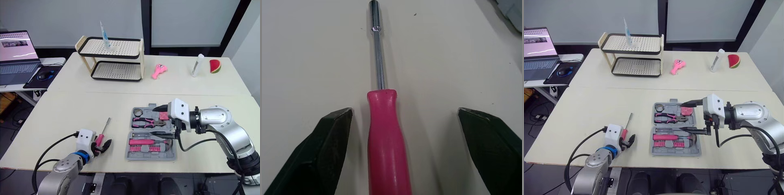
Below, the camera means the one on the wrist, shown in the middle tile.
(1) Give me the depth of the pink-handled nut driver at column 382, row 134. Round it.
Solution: Depth: 9 cm.
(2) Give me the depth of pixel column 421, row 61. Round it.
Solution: Depth: 13 cm.
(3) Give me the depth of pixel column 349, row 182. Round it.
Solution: Depth: 9 cm.
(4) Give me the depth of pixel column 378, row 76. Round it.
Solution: Depth: 11 cm.
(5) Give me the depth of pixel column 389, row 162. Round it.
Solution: Depth: 8 cm.
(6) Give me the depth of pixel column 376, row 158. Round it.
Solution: Depth: 8 cm.
